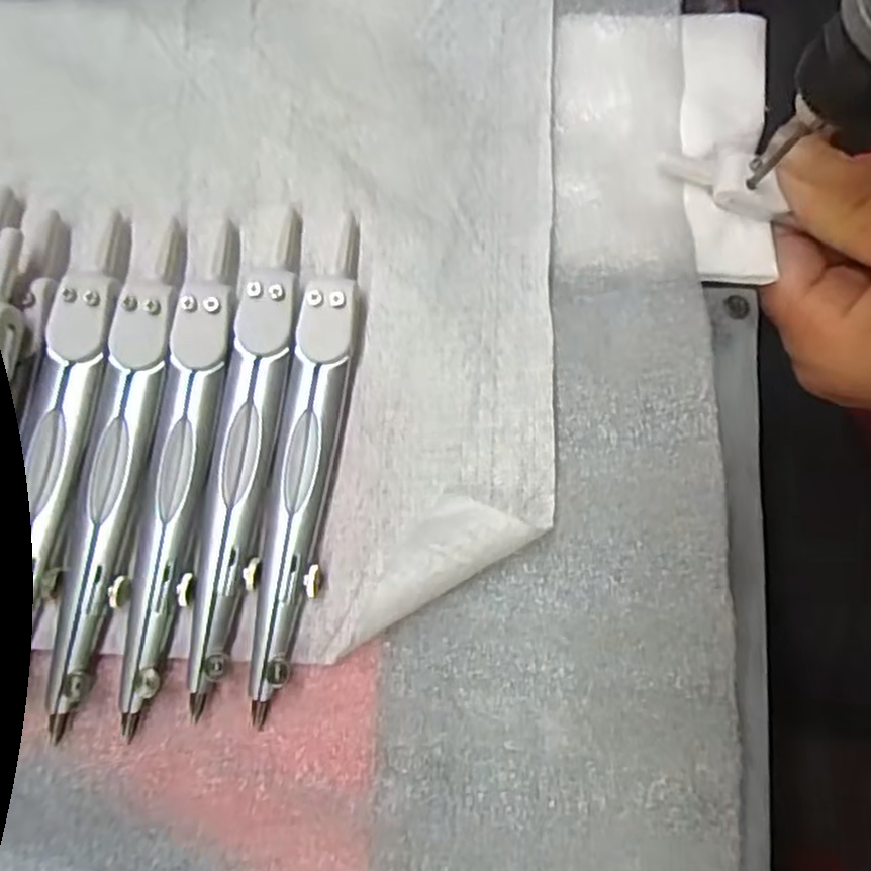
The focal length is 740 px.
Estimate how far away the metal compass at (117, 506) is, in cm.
18.6
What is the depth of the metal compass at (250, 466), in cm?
18.8
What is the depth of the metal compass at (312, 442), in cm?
18.9
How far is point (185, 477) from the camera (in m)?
0.182
